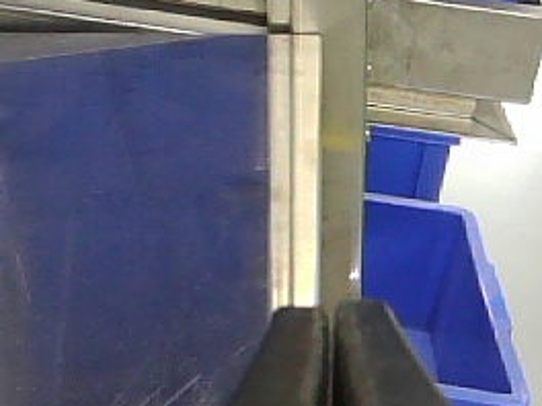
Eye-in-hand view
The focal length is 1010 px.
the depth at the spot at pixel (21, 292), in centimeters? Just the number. 39.3
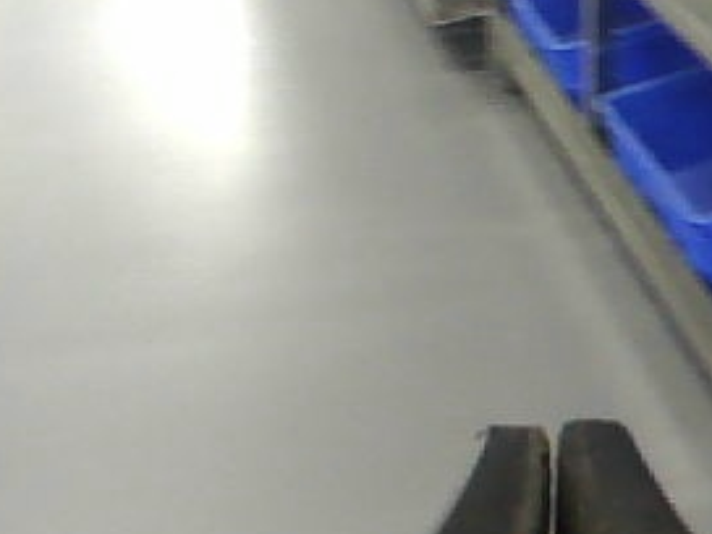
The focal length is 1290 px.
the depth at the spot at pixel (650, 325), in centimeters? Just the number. 186.5
